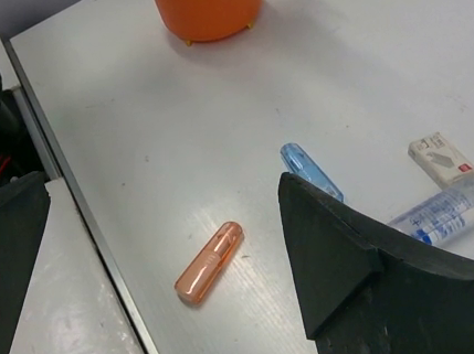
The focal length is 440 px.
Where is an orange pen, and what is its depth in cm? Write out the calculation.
Location: (197, 279)
Endpoints: (183, 300), (235, 223)
Size in pixels = sqrt((235 - 183)**2 + (300 - 223)**2) = 93 px
True size ~ 8.5 cm
Distance = focal length * true size / size in pixels = 440 * 8.5 / 93 = 40.2 cm
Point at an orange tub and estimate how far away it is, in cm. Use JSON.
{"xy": [209, 0], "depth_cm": 52.8}
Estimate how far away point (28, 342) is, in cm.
39.5
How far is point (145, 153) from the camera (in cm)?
50.6
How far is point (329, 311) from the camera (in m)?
0.10
